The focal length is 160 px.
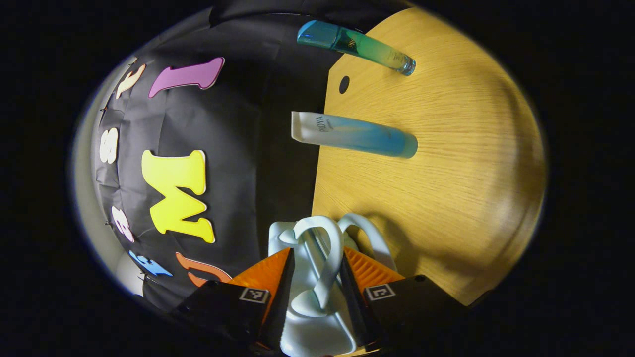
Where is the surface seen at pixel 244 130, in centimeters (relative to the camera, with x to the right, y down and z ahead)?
(-19.5, -15.5, 37.8)

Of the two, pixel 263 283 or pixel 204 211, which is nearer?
pixel 263 283

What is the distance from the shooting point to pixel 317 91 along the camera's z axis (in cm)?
41.9

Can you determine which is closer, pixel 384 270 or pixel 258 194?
pixel 384 270

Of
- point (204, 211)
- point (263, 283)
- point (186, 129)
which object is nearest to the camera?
point (263, 283)

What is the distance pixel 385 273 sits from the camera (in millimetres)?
81

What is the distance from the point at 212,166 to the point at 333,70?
0.49 m

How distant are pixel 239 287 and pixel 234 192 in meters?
0.39

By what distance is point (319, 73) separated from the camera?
40.4 cm

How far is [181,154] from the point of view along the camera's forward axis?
0.34 m

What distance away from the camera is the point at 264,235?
45.5 cm

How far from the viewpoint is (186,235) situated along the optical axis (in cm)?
38.5

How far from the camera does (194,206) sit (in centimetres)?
37.5

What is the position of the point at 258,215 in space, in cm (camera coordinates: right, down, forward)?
(-17.2, 11.7, 43.7)

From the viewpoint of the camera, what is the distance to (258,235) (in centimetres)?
45.0

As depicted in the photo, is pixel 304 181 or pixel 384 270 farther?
pixel 304 181

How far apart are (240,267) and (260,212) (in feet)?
0.94

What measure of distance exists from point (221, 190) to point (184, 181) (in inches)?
5.21

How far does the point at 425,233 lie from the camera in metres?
0.12

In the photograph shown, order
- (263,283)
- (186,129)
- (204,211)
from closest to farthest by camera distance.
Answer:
(263,283) < (186,129) < (204,211)

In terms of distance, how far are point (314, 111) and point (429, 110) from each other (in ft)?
1.21

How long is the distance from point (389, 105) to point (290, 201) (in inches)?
15.02

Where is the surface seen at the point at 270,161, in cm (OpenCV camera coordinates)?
(-12.6, -6.2, 41.9)
